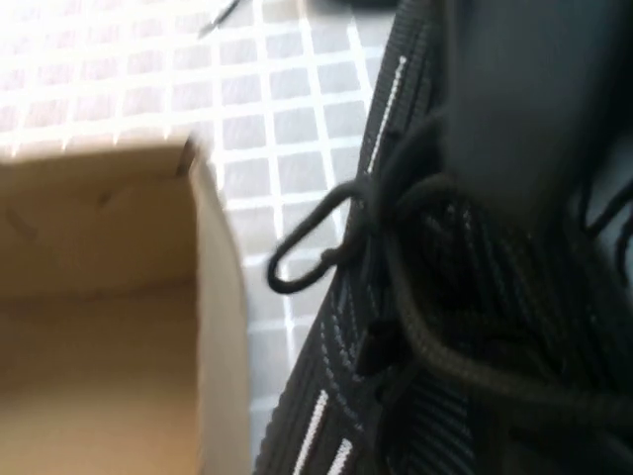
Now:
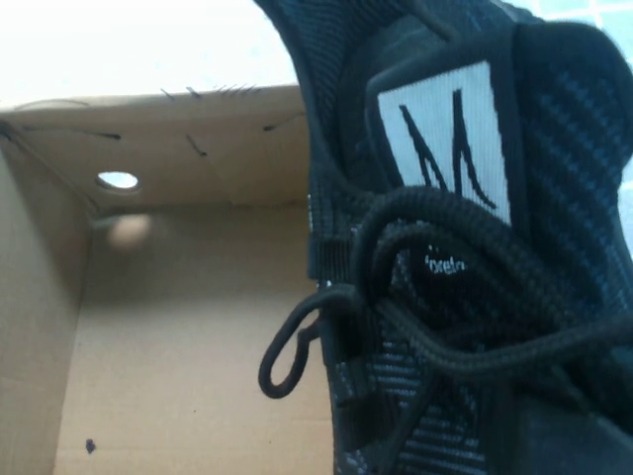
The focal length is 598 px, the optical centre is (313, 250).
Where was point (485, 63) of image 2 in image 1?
out of view
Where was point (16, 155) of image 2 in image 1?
out of view
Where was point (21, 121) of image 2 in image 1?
out of view
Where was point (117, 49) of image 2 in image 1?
[46, 138]
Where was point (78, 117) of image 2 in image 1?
out of view
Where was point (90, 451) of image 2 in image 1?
out of view
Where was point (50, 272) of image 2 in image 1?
out of view
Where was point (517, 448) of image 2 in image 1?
on the gripper
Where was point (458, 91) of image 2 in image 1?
out of view
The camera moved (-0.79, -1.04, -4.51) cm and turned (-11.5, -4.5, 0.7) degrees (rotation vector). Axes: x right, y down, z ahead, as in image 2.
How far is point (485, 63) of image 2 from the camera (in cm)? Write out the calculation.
Match in image 1: out of view, so can't triangulate
Estimated depth: about 8.8 cm
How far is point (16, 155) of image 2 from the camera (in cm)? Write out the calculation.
Match in image 1: out of view, so can't triangulate
Estimated depth: about 33.9 cm
